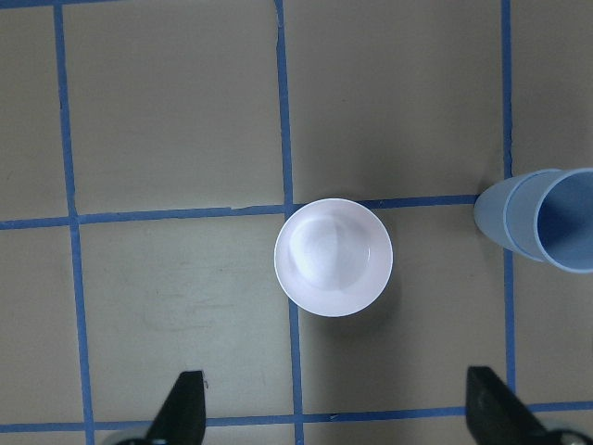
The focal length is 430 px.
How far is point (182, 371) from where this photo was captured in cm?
48.7

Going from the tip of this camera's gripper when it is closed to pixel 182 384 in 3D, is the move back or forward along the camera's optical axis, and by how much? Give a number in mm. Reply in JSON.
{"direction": "back", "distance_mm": 25}

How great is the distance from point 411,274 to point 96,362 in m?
0.369

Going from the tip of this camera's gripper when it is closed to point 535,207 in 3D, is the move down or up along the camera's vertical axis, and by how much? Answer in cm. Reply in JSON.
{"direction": "up", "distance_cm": 7.1}

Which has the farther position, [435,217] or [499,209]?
[435,217]

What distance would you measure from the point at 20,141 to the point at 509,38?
1.779 feet

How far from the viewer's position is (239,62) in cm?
46.4

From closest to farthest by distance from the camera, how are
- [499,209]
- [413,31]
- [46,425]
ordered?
[499,209] < [413,31] < [46,425]

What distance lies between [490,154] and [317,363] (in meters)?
0.299

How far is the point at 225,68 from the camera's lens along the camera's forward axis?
0.465 metres

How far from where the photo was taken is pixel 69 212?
47.7 cm

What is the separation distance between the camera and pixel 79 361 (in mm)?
488

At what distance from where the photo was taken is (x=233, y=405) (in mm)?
488

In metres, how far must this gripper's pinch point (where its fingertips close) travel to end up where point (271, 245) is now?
0.320

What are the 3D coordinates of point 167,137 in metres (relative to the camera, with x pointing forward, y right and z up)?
(0.470, -0.144, 0.095)

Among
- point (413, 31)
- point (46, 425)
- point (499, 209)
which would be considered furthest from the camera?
point (46, 425)

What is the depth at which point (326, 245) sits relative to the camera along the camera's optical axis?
471mm

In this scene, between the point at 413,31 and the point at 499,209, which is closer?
the point at 499,209

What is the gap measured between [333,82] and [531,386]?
402 mm

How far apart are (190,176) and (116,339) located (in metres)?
0.203

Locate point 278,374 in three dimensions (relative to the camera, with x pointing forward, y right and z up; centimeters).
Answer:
(48.5, -2.3, -16.9)

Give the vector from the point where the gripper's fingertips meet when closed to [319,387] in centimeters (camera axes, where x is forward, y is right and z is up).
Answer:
(32.4, 1.0, -12.6)

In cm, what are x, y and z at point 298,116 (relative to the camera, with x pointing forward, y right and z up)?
(46.6, 0.0, 11.7)

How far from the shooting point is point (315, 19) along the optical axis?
0.459 metres

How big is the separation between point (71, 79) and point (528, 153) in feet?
1.650

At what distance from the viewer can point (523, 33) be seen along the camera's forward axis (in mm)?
456
